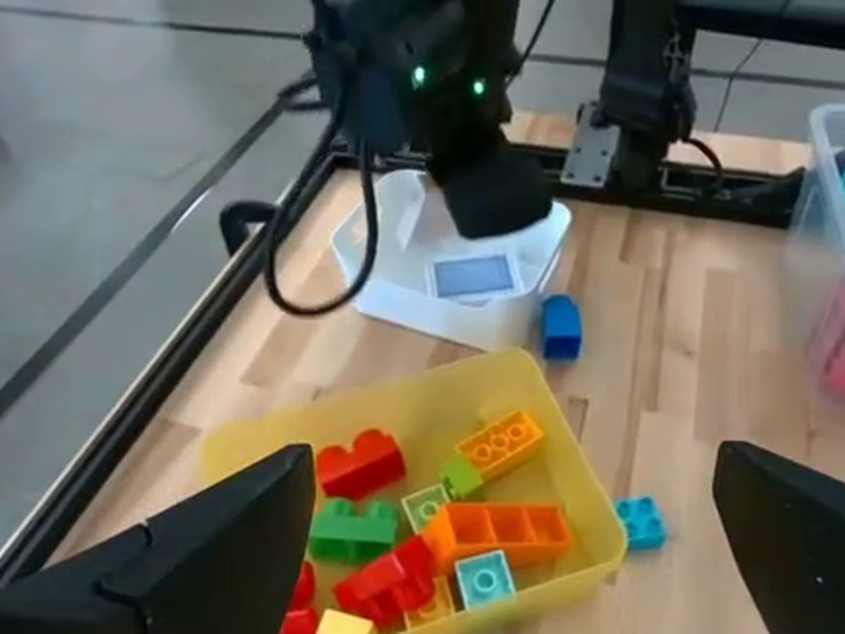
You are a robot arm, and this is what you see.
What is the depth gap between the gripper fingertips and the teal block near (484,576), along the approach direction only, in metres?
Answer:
approximately 0.232 metres
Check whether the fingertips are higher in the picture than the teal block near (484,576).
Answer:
yes
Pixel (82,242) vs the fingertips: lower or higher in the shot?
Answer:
higher
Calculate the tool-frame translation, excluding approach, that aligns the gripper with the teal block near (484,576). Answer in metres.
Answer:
right by 0.003 metres and down by 0.212 metres
